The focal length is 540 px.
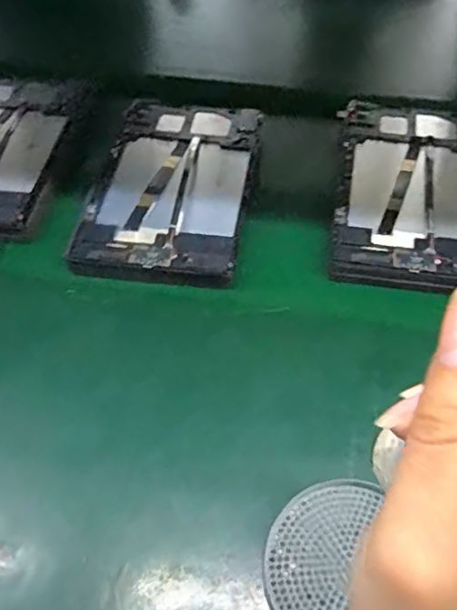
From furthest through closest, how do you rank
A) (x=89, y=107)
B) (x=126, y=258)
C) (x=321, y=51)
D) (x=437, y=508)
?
(x=321, y=51) > (x=89, y=107) > (x=126, y=258) > (x=437, y=508)

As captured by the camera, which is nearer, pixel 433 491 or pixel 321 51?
pixel 433 491

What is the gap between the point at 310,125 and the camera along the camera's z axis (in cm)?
62.5

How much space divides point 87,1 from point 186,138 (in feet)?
1.450

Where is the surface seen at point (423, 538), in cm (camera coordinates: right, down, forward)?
(3.8, 4.6, 10.0)

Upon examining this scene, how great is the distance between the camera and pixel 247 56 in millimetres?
906

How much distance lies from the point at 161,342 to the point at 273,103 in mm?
349

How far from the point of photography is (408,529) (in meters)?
0.102

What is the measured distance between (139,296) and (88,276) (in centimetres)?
4.8

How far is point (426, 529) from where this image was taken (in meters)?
0.100

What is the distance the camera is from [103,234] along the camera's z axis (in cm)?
50.6

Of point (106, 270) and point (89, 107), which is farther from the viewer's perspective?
point (89, 107)

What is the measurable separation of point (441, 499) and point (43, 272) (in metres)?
0.452

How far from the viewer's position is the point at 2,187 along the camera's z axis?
546 millimetres

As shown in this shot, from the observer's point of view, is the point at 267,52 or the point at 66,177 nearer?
the point at 66,177

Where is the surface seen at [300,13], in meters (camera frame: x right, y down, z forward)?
(0.112, -0.437, 0.873)

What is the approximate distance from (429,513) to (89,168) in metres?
0.523

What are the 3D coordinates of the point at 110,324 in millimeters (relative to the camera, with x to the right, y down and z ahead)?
(-103, 21, 482)

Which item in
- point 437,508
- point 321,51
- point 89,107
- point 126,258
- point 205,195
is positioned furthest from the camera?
point 321,51

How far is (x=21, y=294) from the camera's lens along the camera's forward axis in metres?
0.490

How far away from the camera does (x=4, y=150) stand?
0.578m

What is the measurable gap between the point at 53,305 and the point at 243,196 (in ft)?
0.672

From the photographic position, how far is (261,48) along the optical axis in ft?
2.950
